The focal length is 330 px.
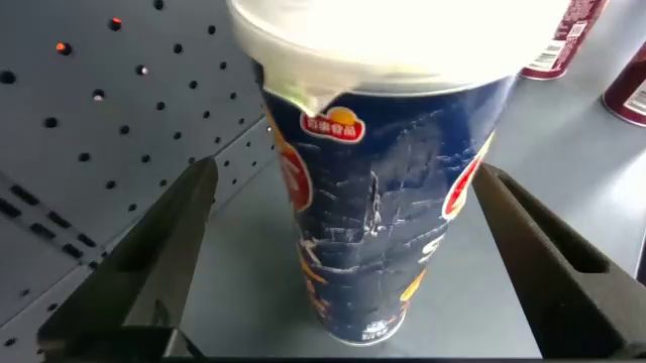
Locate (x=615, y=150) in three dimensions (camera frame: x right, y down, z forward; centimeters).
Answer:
(26.3, -3.3, 29.9)

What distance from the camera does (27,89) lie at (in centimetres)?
15.6

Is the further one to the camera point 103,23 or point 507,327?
point 507,327

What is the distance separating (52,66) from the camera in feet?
0.524

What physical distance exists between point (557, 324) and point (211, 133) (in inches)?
9.44

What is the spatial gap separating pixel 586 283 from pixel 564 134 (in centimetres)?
30.7

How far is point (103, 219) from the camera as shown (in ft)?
0.703

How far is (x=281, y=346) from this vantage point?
0.730ft

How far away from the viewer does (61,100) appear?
168 mm

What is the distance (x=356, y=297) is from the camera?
0.460 ft

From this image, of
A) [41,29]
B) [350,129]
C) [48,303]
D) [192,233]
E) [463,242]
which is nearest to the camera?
[350,129]

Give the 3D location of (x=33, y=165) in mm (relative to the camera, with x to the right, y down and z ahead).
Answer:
(-150, -11, 171)

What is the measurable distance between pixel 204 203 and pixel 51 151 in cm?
12.4

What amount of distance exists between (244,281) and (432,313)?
13.7 cm

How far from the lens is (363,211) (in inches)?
3.57

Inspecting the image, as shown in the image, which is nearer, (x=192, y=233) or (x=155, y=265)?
(x=155, y=265)

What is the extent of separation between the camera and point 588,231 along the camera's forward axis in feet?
0.829

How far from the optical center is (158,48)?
0.644 ft

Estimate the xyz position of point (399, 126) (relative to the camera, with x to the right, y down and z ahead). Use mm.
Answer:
(16, -12, 68)

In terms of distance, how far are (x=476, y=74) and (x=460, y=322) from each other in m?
0.205

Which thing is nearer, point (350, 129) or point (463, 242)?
point (350, 129)

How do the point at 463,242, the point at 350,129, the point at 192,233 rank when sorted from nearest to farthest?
1. the point at 350,129
2. the point at 192,233
3. the point at 463,242

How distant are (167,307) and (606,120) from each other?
0.408 meters
